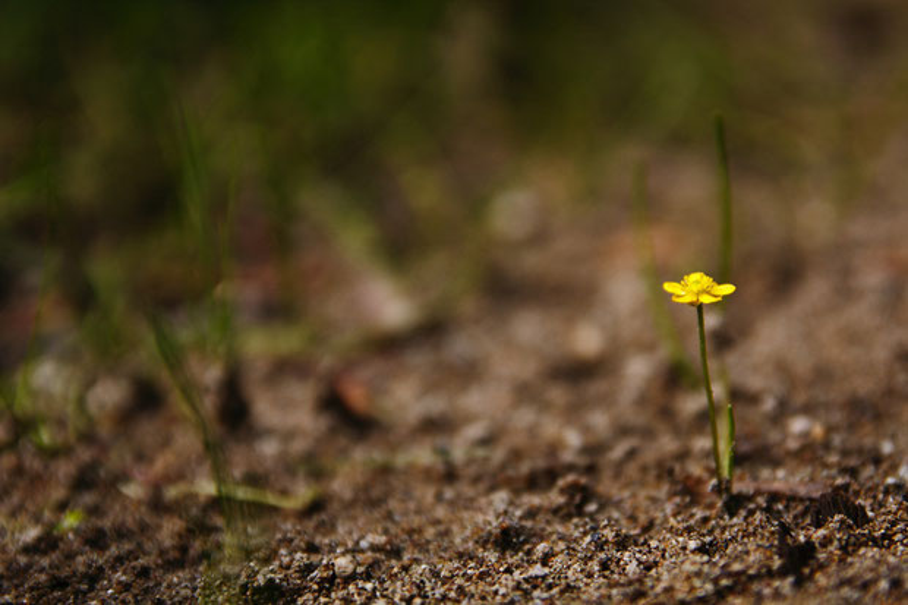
What distance is the yellow flower at column 697, row 289 from the camera at?
About 178 millimetres
Based on this photo, what's the distance between the tiny plant sprout at column 697, row 298 and the yellow flower at column 697, row 289?
About 2 millimetres
depth of the flower stem at column 711, row 403
About 176 millimetres
Can you tell me whether the tiny plant sprout at column 697, row 298 or pixel column 617, row 346 is closer to the camera?
The tiny plant sprout at column 697, row 298
Let me check the distance from the flower stem at column 711, row 403 to pixel column 276, row 384.
About 106 millimetres
Is the camera more than 97 millimetres away from pixel column 548, row 514? Yes or no?
Yes
